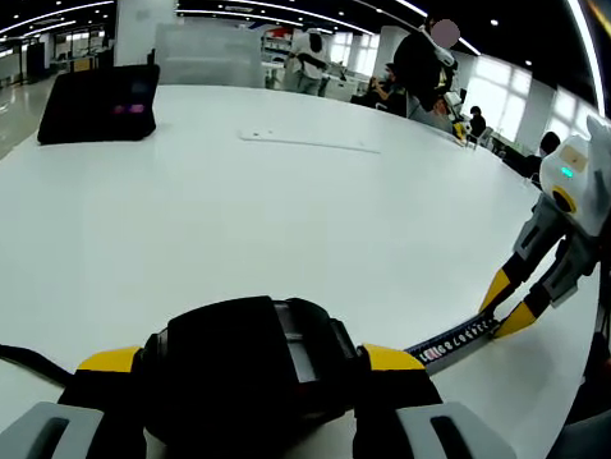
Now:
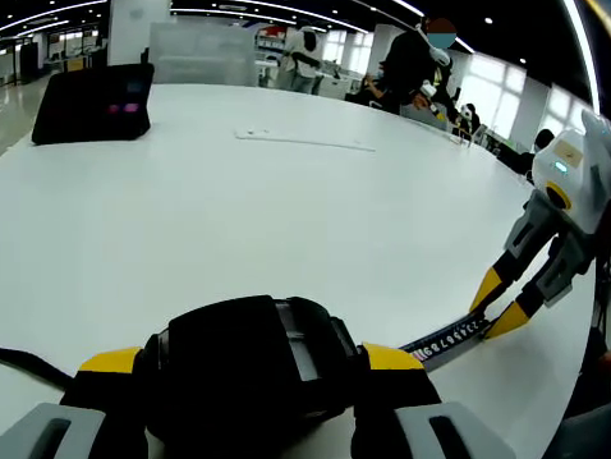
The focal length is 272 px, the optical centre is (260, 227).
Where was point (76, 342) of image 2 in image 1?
[78, 340]
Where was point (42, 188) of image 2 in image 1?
[47, 187]
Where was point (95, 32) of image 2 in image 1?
[101, 33]
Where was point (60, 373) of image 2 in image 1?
[61, 371]
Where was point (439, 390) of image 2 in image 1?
[440, 391]
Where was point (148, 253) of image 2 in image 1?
[152, 253]
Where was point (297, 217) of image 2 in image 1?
[301, 219]
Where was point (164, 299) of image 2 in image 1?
[165, 298]
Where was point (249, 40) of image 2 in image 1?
[256, 41]
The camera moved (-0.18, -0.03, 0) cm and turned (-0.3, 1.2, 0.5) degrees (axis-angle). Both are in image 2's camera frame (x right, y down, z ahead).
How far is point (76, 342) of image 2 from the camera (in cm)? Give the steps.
Same point in image 1: (78, 340)
Lens distortion: too large to triangulate
Depth by eye: about 13.4 cm
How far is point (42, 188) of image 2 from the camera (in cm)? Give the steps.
Same point in image 1: (47, 187)
Lens distortion: too large to triangulate
Depth by eye: about 25.8 cm
